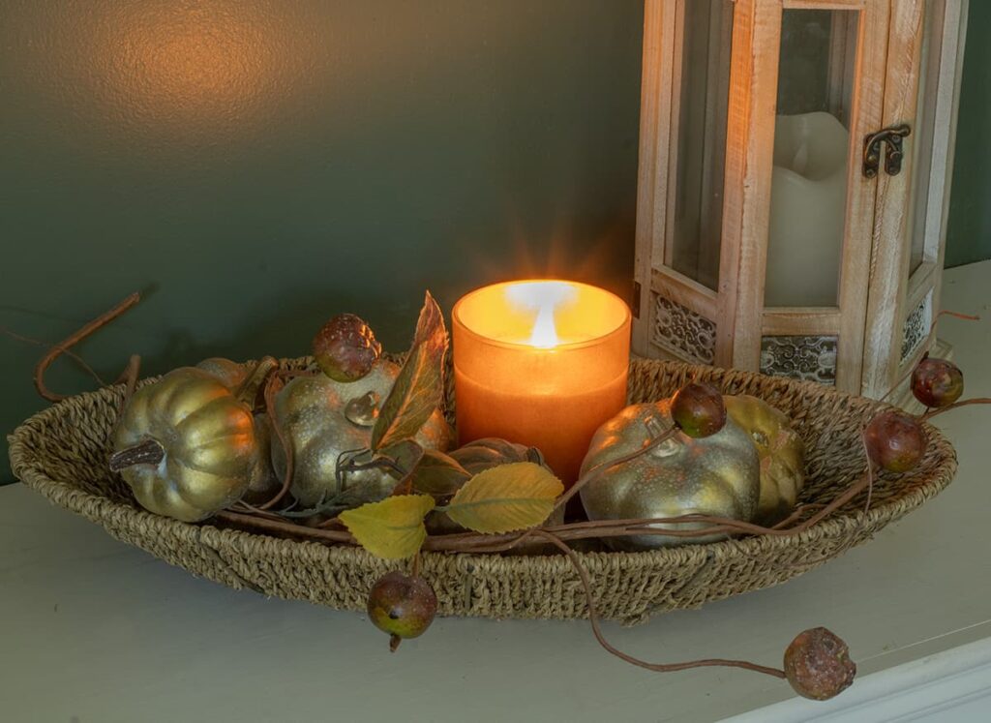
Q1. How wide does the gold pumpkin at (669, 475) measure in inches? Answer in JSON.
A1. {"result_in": 3.1}

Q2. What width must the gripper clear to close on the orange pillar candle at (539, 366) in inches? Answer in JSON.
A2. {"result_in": 3.3}

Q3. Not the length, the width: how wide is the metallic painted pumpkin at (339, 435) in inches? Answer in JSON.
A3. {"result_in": 3.1}

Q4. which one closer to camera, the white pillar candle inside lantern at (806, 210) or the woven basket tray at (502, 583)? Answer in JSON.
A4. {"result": "woven basket tray"}

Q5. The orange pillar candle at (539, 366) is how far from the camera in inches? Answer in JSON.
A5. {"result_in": 36.7}

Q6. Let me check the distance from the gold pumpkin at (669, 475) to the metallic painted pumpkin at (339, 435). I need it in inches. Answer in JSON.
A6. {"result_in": 5.9}

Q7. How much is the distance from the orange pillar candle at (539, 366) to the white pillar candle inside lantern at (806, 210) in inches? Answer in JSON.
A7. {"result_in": 7.4}

